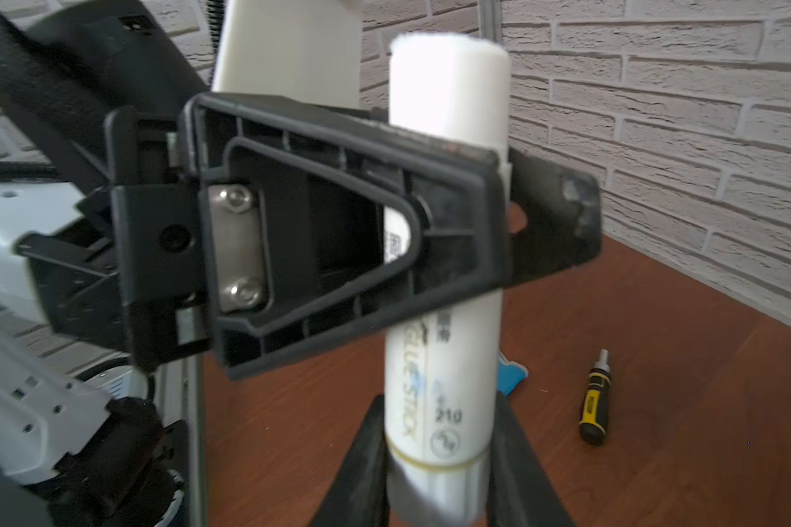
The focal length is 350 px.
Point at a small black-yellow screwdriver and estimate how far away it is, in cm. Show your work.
Pixel: (598, 390)
Edge pixels: (592, 444), (598, 360)
Apparent size = √((598 - 592)² + (444 - 360)²) = 84 px
Physical size ≈ 9.4 cm
Depth = focal length × physical size / apparent size = 350 × 9.4 / 84 = 39.2 cm
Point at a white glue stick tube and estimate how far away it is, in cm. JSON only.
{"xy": [449, 72], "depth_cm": 5.8}
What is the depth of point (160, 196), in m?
0.086
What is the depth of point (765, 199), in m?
0.476
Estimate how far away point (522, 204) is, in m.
0.073
